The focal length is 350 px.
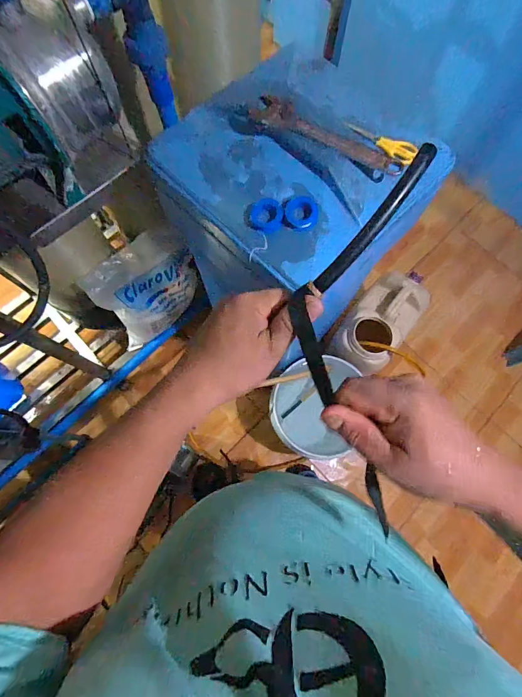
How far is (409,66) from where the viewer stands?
1.381 meters

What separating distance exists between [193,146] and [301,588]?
0.600 meters

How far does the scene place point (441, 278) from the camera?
1.448 metres

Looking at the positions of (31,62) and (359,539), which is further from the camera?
(31,62)

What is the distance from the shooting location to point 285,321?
0.894ft

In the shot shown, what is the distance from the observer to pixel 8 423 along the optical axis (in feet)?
3.642

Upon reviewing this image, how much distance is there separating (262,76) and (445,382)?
1242 mm

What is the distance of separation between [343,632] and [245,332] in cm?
19.7

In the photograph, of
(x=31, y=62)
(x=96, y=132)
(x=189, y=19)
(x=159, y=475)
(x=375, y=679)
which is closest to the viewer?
(x=375, y=679)

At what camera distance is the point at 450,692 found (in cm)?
16.3

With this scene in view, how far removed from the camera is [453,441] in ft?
0.751

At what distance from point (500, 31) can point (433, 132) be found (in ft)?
1.156

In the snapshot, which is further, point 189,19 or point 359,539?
point 189,19

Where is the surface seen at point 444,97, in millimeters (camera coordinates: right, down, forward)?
(729, -999, 1410)

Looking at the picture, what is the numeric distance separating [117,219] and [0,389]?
744mm

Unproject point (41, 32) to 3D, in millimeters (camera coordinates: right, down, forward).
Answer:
(-264, -381, 428)

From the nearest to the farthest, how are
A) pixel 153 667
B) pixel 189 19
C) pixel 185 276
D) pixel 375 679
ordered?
pixel 375 679
pixel 153 667
pixel 189 19
pixel 185 276

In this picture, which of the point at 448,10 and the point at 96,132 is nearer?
the point at 96,132

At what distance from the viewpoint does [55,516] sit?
0.240 m

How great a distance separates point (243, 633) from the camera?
213 millimetres

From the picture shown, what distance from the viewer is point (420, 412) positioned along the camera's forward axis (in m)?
0.228

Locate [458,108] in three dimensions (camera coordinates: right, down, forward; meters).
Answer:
(0.781, -0.950, 1.405)

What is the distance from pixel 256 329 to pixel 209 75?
78.3cm
